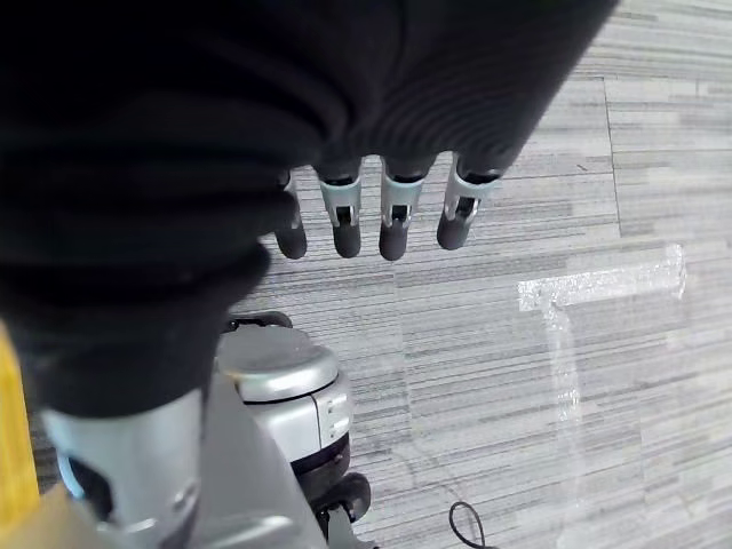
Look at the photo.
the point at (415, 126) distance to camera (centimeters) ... 7.1
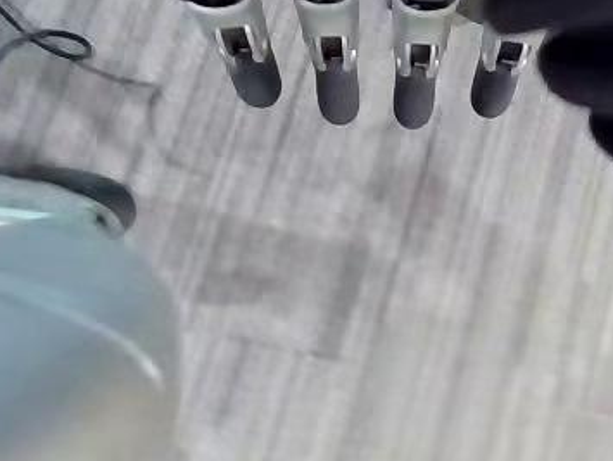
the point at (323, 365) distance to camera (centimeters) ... 61.7
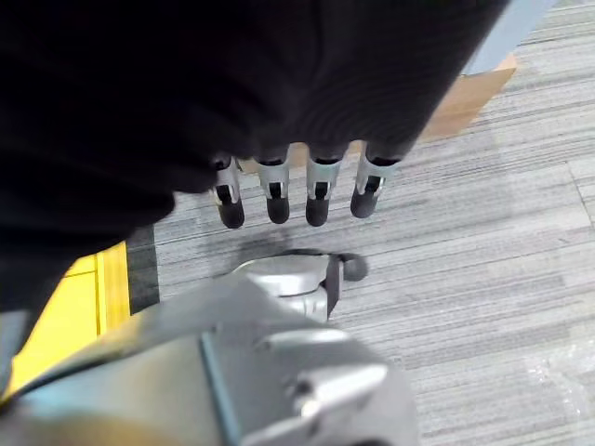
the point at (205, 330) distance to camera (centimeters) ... 13.9
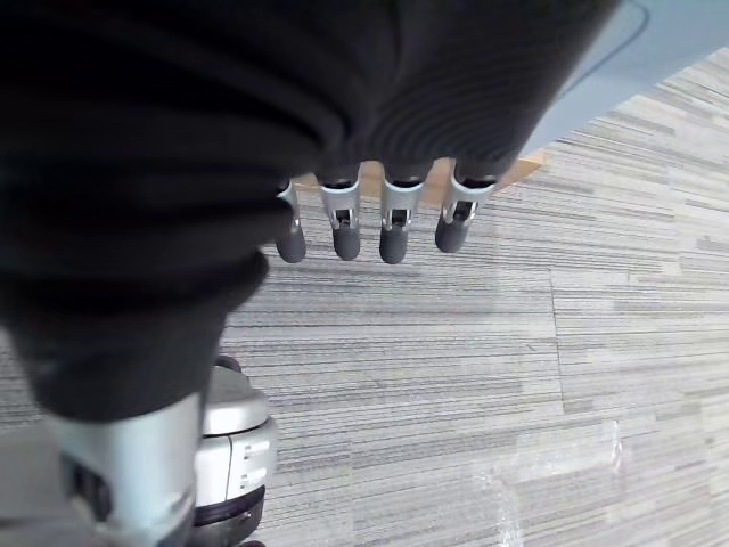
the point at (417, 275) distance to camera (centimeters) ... 66.6
